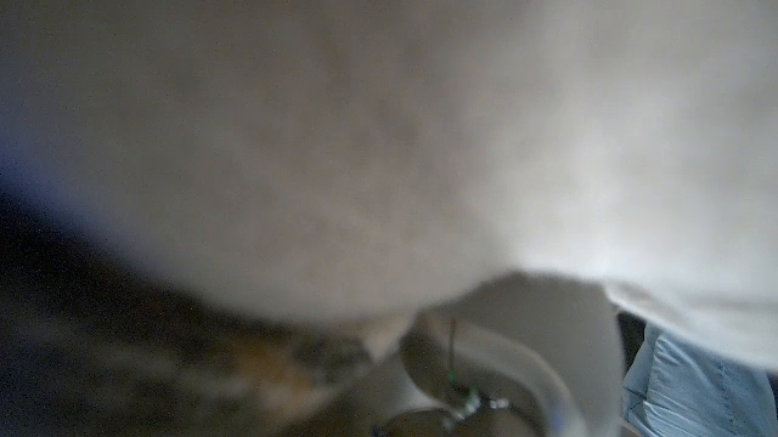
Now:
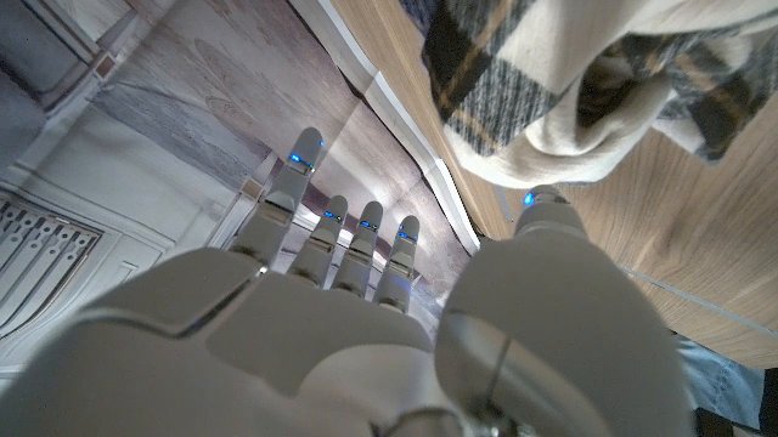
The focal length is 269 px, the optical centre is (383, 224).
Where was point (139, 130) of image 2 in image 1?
out of view
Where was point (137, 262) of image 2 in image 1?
out of view
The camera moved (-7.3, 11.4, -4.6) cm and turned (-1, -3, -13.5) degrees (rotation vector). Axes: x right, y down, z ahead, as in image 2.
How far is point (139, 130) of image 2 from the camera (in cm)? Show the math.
Same point in image 1: out of view, so can't triangulate
Depth by eye ≈ 30.2 cm
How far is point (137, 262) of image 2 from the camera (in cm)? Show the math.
Same point in image 1: out of view, so can't triangulate
Depth by eye ≈ 32.7 cm
